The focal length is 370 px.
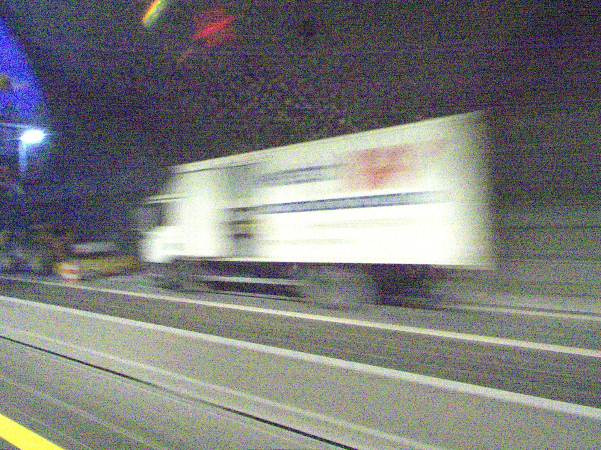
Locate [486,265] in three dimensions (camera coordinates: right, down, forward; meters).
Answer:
(4.28, 0.91, 8.72)

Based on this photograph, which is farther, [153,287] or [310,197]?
[153,287]

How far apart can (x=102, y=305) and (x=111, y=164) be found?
9.17m

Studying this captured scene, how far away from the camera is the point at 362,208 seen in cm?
654

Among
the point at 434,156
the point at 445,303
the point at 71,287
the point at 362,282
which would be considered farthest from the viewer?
the point at 71,287

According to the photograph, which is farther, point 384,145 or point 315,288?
point 315,288

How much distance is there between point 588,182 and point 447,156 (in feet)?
13.9

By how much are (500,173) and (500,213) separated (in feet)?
2.93

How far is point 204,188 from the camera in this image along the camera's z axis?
326 inches

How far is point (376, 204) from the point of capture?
6.41m

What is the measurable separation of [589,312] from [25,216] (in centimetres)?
1752

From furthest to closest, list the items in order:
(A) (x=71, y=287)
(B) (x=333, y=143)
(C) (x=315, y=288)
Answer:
(A) (x=71, y=287)
(C) (x=315, y=288)
(B) (x=333, y=143)

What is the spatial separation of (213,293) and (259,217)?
8.36 feet

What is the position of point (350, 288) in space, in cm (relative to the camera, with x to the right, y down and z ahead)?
(91, 112, 682)

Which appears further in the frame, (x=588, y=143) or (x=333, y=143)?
(x=588, y=143)

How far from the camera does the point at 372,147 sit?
6422 millimetres

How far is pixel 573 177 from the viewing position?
26.6ft

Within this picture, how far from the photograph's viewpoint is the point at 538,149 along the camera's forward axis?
8.22 meters

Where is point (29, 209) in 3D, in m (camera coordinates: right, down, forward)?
(-10.67, -0.59, 14.01)

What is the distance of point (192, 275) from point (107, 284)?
340cm

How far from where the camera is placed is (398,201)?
6.23 metres

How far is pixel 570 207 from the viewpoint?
818 cm

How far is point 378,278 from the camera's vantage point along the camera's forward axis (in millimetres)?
7436
